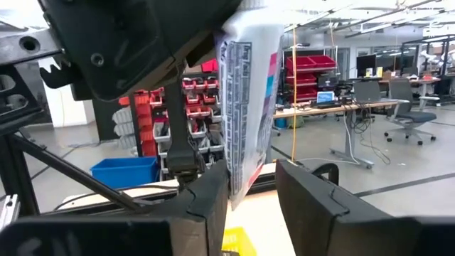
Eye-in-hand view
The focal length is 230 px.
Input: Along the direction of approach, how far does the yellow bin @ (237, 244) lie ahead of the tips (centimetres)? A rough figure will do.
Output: 21 cm.
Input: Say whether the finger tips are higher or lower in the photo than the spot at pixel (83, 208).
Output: Higher.
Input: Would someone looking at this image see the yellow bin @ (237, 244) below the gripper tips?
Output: Yes.
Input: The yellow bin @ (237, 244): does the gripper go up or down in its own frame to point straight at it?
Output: Down.
